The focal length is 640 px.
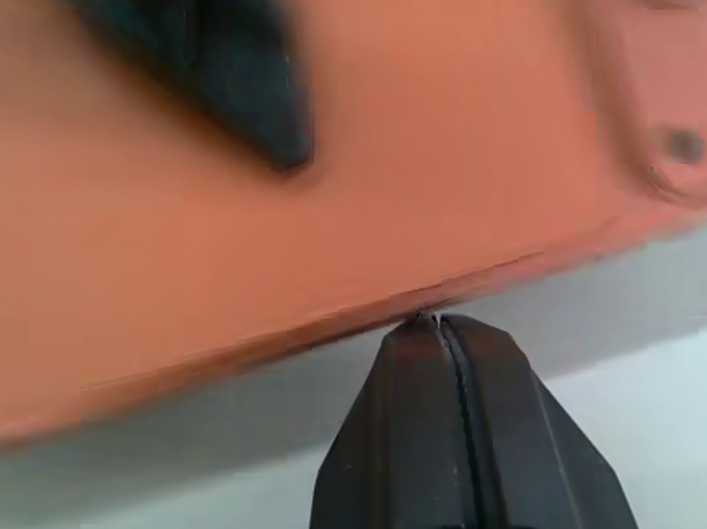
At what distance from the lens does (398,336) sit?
0.081m

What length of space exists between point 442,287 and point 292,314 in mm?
22

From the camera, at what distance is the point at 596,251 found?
0.319 ft

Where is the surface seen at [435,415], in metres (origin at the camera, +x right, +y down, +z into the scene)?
(0.009, 0.016, 0.067)

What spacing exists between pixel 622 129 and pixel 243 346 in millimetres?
70

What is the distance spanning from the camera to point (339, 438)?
0.227 feet

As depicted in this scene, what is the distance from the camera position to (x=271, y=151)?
0.095 meters

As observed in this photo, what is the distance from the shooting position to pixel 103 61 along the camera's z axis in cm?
10.1

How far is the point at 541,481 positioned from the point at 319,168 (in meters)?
0.057

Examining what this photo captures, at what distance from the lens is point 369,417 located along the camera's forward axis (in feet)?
0.226

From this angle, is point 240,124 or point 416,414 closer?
point 416,414

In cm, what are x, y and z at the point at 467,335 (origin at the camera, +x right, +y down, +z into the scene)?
(1.5, 0.9, 8.0)

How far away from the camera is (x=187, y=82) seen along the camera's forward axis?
0.097 m

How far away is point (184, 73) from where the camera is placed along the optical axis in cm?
9.7

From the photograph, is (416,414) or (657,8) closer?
(416,414)

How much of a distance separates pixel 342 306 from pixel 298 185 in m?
0.020

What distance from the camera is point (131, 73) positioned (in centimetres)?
10.0

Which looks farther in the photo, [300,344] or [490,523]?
[300,344]

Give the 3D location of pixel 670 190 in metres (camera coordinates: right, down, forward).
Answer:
(0.054, -0.013, 0.106)

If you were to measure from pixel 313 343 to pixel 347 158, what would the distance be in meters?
0.029
